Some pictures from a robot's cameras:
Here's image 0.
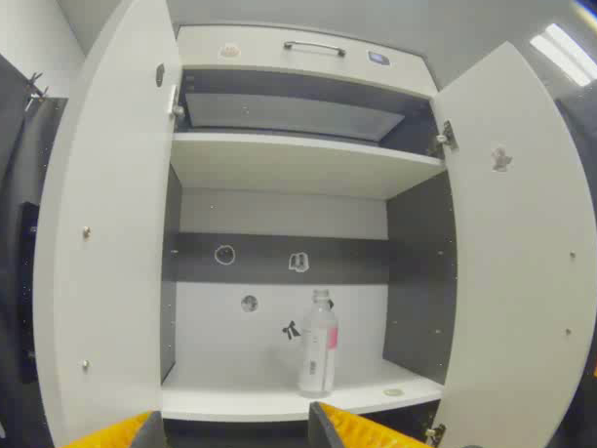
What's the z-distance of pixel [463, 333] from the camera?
The camera is 44.9 cm from pixel [463, 333].

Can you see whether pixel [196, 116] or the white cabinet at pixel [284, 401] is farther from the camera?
That would be pixel [196, 116].

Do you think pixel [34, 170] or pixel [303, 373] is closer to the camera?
Pretty sure it's pixel [303, 373].

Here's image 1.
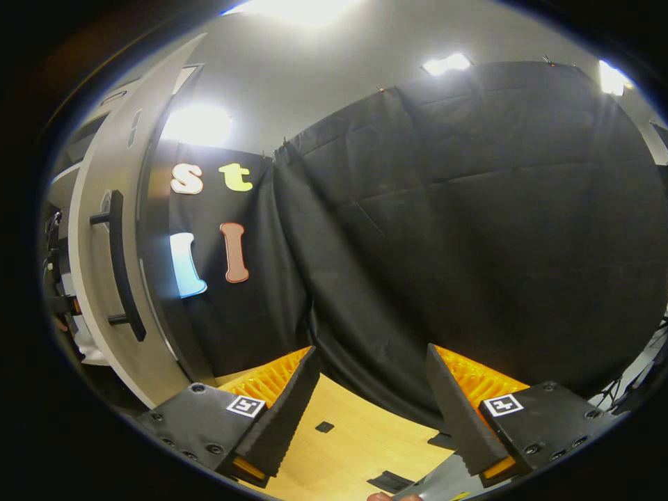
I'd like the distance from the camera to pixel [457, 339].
The depth is 65.3 cm.

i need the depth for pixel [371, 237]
Depth: 90.7 cm.

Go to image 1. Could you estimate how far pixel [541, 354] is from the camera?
I'd say 40.4 cm.

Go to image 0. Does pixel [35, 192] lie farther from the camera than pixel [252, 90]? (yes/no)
Yes.

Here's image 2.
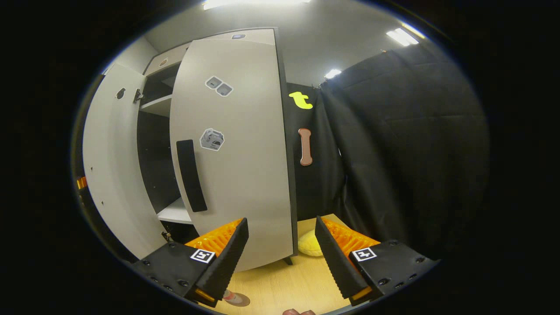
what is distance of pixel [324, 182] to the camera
Somewhere near 119.5 cm.

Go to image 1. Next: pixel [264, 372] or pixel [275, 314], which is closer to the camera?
Looks like pixel [264, 372].

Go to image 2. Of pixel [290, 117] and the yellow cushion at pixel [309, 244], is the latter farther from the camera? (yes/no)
No.

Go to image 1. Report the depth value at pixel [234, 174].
About 121.1 cm.

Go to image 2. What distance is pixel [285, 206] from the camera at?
35.3 cm, roughly.

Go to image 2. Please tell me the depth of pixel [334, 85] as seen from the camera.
Roughly 115.3 cm from the viewpoint.

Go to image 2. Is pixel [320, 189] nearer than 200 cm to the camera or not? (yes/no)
Yes.

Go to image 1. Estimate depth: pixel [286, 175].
The depth is 133.8 cm.

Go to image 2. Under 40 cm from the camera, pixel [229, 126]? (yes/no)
Yes.

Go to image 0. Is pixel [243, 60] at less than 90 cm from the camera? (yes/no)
Yes.

